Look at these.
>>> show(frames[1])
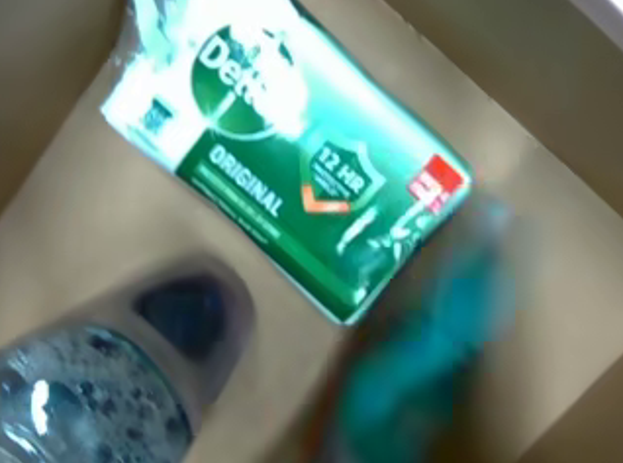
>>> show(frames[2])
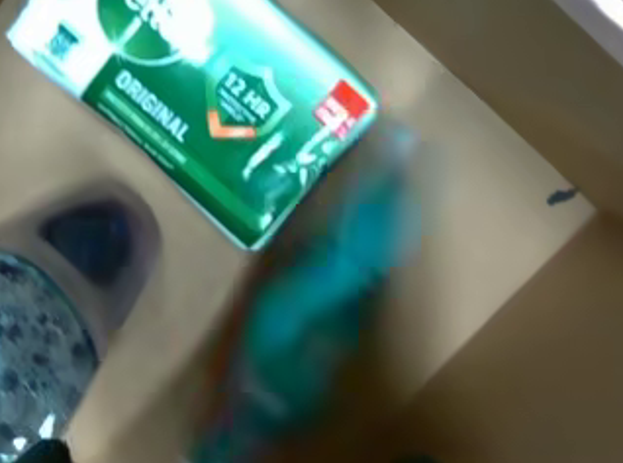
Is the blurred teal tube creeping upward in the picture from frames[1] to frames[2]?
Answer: Yes
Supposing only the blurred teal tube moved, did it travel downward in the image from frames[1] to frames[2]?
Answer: No
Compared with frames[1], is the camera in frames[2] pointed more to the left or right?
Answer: Right
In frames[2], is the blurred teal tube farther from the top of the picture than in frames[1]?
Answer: No
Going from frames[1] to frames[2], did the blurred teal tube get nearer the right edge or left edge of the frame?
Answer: Left edge
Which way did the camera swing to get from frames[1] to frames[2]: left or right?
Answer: Right
